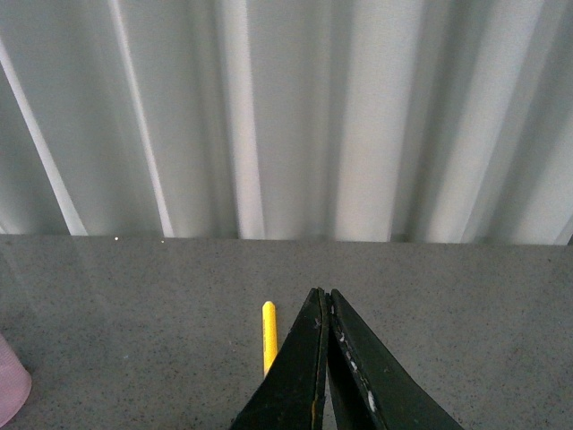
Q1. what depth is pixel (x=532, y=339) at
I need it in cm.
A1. 42.0

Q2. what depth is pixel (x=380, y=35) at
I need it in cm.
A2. 42.1

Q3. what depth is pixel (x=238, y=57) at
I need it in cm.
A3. 43.8

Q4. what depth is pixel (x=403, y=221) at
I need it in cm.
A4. 62.2

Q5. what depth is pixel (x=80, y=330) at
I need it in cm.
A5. 43.7

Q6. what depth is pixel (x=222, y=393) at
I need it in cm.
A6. 36.3

